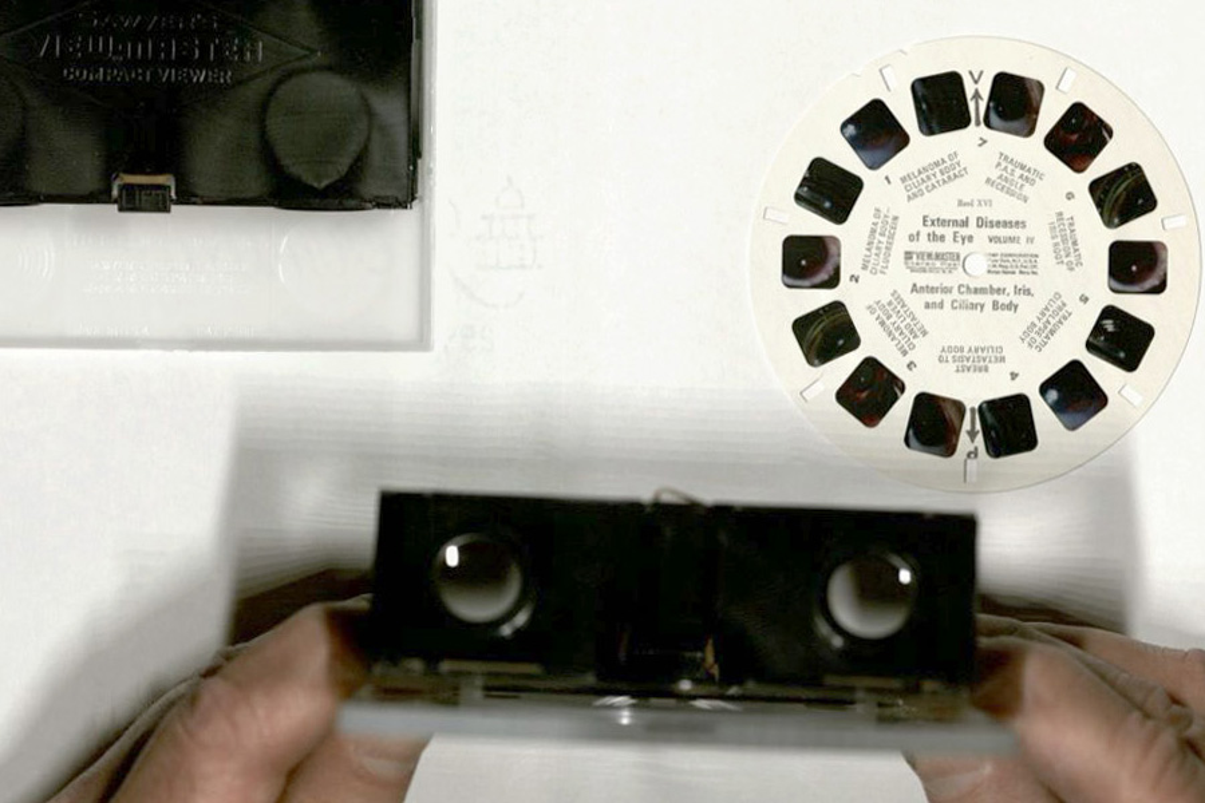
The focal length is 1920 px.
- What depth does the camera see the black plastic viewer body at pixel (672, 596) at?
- 31.6 cm
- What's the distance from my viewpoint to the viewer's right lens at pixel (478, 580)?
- 32.0 cm
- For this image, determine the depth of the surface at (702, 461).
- 36.4 cm
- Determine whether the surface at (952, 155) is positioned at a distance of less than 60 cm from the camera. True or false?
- true
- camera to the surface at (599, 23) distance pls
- 36.2 cm
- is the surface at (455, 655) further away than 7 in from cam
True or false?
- true
